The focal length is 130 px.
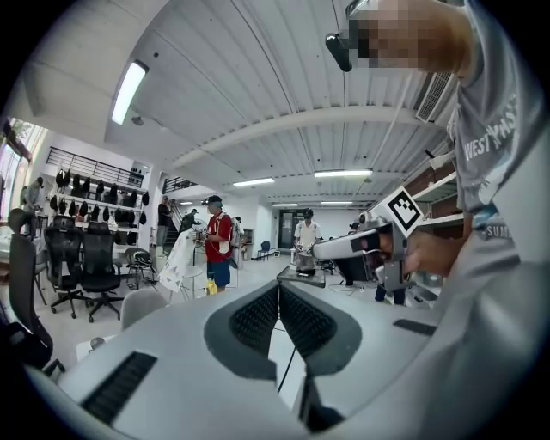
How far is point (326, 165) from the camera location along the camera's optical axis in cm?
297.6

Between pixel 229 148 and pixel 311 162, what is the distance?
1.904 metres

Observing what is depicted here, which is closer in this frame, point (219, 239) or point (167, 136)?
point (219, 239)

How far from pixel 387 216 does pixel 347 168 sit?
349.3 centimetres

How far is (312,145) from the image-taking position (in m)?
2.312

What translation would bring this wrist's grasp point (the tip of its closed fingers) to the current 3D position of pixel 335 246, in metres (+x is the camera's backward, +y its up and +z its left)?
(-0.080, 0.013, -0.083)

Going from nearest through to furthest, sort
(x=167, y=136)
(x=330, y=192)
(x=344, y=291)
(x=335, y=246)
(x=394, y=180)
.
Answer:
(x=335, y=246) < (x=167, y=136) < (x=344, y=291) < (x=394, y=180) < (x=330, y=192)

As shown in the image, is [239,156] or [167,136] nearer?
[167,136]

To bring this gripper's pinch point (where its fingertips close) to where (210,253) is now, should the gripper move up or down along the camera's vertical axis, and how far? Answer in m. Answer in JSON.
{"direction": "down", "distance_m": 0.417}

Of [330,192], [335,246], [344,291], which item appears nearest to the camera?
[335,246]

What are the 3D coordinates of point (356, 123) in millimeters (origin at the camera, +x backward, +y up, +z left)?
(-1560, 1504, -1231)

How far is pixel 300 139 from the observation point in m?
2.169

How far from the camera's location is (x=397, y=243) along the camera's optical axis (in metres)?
0.152

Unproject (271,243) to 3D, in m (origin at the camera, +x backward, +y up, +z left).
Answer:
(-5.576, -1.028, 0.249)

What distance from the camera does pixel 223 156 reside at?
2.829 metres

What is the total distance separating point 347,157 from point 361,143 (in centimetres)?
54.2

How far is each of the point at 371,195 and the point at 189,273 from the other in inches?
226.22

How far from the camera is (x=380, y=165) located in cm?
255.9

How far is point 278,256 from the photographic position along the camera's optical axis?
577.1 centimetres

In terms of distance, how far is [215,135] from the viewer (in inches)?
81.38

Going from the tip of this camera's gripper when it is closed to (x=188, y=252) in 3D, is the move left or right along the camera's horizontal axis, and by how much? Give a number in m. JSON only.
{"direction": "left", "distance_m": 1.020}

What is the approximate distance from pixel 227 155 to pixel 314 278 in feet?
10.058

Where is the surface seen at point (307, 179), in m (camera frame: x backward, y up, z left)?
(-3.721, 1.216, -0.901)

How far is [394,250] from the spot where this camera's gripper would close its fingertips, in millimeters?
171

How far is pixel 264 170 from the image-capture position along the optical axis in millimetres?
3543

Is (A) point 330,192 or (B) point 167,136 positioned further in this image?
(A) point 330,192

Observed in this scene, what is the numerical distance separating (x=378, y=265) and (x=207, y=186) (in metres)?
4.956
